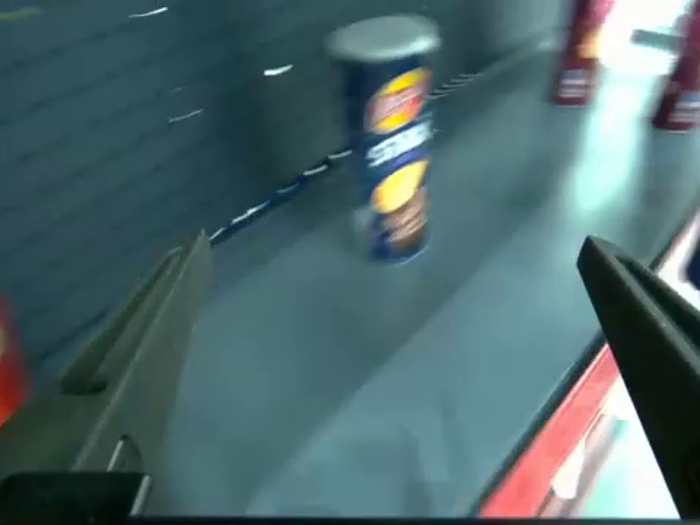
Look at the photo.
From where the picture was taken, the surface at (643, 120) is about 60.7 centimetres away.
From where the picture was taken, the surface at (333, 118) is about 48.9 centimetres away.
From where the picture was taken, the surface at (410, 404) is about 35.1 centimetres away.
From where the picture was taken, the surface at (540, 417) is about 33.0 centimetres away.
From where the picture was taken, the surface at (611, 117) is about 62.0 centimetres away.
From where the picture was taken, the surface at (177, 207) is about 39.3 centimetres away.
